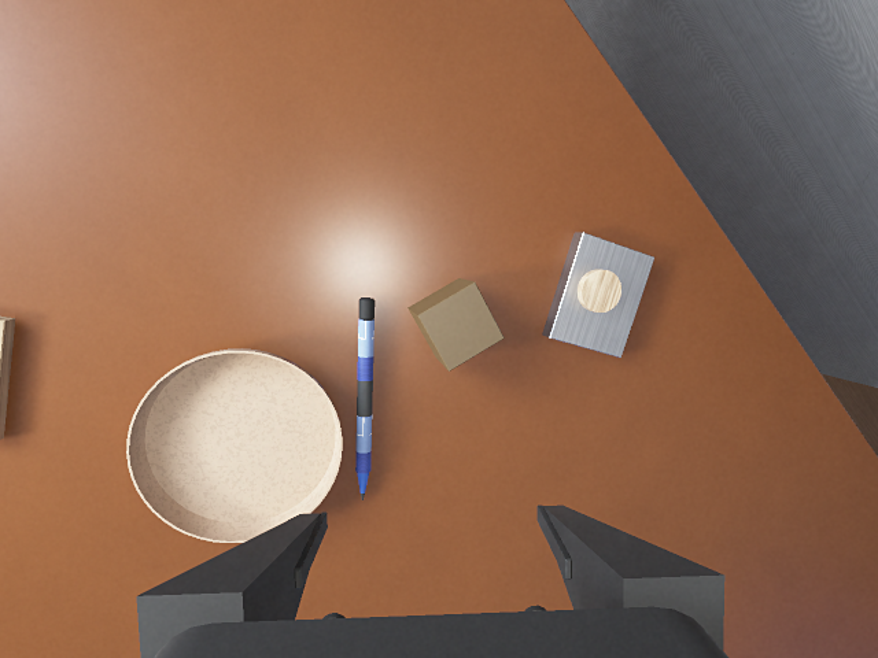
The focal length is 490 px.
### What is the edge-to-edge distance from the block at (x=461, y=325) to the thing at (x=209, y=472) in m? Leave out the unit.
0.064

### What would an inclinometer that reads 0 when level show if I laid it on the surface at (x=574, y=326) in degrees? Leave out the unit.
0

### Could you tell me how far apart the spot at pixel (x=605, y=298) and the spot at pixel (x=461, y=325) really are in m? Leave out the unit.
0.098

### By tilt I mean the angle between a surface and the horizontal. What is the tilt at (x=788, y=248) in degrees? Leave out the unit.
90

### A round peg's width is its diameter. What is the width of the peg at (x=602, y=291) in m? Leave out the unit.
0.026

